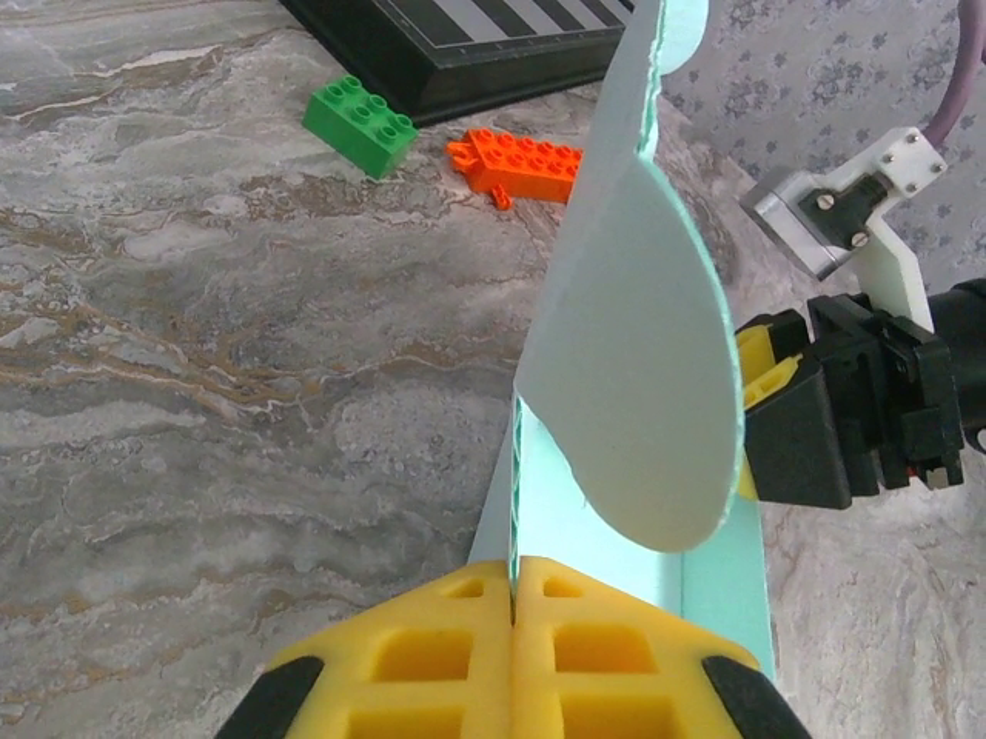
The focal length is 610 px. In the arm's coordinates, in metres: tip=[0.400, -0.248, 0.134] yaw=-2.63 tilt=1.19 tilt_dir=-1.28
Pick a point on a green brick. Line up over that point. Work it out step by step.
Green brick: at (350, 119)
Where the gripper would land: (319, 716)
Offset right in the picture ≈ -0.042 m (measured in the arm's xy plane; from this camera angle, the point appears right of the landing spot)
Offset up in the picture ≈ 0.253 m
Picture right, in the arm's axes = (cos(yaw), sin(yaw)) = (cos(-2.63), sin(-2.63)) = (-0.872, -0.490)
Picture up, in the arm's axes = (-sin(yaw), cos(yaw)) = (0.490, -0.872)
Move = offset right × picture right + offset up × picture up = -0.042 × (-0.872, -0.490) + 0.253 × (0.490, -0.872) = (0.161, -0.200) m
Target = tip + move = (0.400, -0.248) + (0.161, -0.200) = (0.561, -0.448) m
Length of the move = √(0.161² + (-0.200)²) = 0.257 m
Already lined up (within 0.02 m)? 0.257 ≥ 0.02, so no
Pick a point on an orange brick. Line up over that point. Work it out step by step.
Orange brick: at (501, 165)
Where the gripper would land: (319, 716)
Offset right in the picture ≈ 0.044 m
Offset up in the picture ≈ 0.277 m
Picture right, in the arm's axes = (cos(yaw), sin(yaw)) = (cos(-2.63), sin(-2.63)) = (-0.872, -0.490)
Picture up, in the arm's axes = (-sin(yaw), cos(yaw)) = (0.490, -0.872)
Move = offset right × picture right + offset up × picture up = 0.044 × (-0.872, -0.490) + 0.277 × (0.490, -0.872) = (0.097, -0.263) m
Target = tip + move = (0.400, -0.248) + (0.097, -0.263) = (0.497, -0.511) m
Length of the move = √(0.097² + (-0.263)²) = 0.280 m
Already lined up (within 0.02 m)? 0.280 ≥ 0.02, so no
